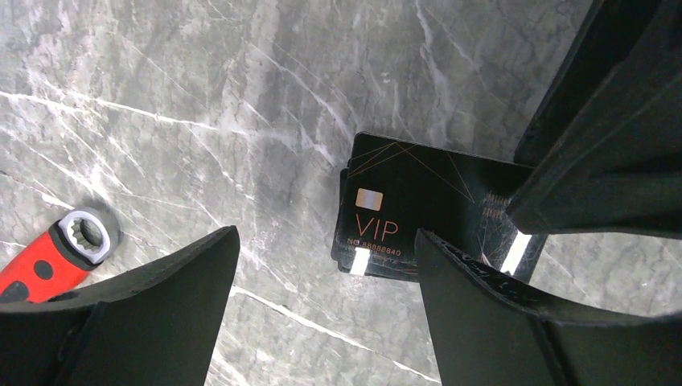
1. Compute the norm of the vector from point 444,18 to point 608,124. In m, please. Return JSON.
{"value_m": 0.079}
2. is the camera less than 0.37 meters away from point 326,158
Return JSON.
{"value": true}
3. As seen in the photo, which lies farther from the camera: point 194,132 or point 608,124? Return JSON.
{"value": "point 194,132"}
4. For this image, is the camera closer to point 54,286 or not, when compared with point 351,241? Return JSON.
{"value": false}
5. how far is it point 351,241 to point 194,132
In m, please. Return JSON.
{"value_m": 0.094}
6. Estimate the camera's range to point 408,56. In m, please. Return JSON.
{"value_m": 0.139}
